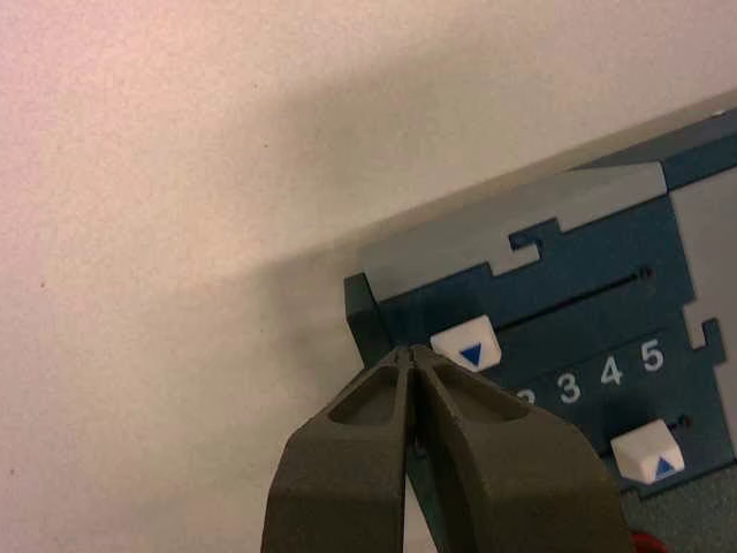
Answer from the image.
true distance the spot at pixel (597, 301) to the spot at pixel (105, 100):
8.6 inches
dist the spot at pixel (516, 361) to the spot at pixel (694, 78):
7.1 inches
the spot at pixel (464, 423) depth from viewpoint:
3.5 inches
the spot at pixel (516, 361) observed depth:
6.3 inches
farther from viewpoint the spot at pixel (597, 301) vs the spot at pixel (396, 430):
the spot at pixel (597, 301)
